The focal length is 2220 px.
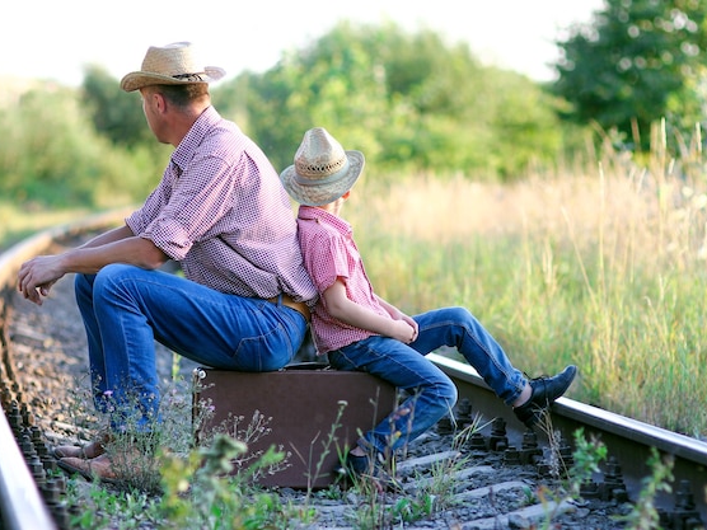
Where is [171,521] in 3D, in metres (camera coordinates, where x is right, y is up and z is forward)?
(-0.45, -0.64, 5.50)

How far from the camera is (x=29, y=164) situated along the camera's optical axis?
64.0 metres

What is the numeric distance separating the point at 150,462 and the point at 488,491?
3.78ft

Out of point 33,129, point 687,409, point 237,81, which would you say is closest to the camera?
point 687,409

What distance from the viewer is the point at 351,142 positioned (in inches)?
1790

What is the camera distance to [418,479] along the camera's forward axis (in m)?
7.96

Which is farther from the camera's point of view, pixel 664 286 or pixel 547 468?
pixel 664 286

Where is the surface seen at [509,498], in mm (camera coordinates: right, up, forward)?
(518, -778, 7385)

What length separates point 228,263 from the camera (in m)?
8.04

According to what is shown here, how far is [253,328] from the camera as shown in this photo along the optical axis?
7.93 metres

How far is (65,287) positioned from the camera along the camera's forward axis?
78.9 ft

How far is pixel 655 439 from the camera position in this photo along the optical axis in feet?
23.9

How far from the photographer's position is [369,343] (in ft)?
26.9

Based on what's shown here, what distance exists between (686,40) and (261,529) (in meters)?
52.0

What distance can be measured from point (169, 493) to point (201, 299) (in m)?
3.01

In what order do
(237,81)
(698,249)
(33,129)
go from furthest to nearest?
(33,129) → (237,81) → (698,249)

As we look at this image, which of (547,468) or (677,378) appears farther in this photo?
(677,378)

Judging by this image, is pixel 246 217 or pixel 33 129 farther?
pixel 33 129

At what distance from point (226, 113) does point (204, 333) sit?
64431 millimetres

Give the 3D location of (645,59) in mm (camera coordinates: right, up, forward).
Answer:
(7383, 5212, 56194)

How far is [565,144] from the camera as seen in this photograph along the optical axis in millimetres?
73476

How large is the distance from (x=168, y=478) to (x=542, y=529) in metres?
1.42

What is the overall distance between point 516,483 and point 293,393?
3.05ft
